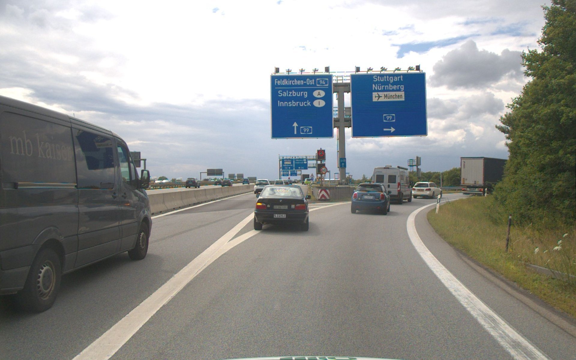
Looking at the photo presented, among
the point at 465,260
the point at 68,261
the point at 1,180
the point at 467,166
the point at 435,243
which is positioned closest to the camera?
the point at 1,180

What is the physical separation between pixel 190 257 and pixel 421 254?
475 centimetres

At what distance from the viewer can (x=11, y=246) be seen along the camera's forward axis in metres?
4.77

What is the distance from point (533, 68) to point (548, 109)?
2698mm

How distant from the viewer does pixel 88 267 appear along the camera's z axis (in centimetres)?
666

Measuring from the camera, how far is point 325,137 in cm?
4465

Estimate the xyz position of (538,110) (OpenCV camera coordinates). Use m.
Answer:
(8.61, -2.22, 16.97)

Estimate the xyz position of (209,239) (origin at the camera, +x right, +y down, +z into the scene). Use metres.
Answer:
(-2.11, 1.52, 12.32)

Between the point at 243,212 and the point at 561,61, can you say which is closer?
the point at 561,61

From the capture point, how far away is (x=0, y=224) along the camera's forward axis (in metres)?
4.62

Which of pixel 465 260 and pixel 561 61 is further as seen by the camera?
pixel 561 61

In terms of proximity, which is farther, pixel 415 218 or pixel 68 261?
pixel 415 218

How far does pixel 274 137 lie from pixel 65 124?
1516 inches

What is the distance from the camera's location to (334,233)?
14.1 metres

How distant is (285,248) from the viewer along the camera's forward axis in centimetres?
1088

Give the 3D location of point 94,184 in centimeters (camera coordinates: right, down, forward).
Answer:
(-283, 11, 692)

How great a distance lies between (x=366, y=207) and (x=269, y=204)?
9879mm

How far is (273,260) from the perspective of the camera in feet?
30.3

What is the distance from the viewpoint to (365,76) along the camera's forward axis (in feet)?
147

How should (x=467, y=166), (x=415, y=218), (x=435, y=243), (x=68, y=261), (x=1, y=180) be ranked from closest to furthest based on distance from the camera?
1. (x=1, y=180)
2. (x=68, y=261)
3. (x=435, y=243)
4. (x=415, y=218)
5. (x=467, y=166)

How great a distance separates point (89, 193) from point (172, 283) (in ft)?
5.62

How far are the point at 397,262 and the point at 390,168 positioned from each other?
25.1 metres

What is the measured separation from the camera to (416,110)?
44817 mm
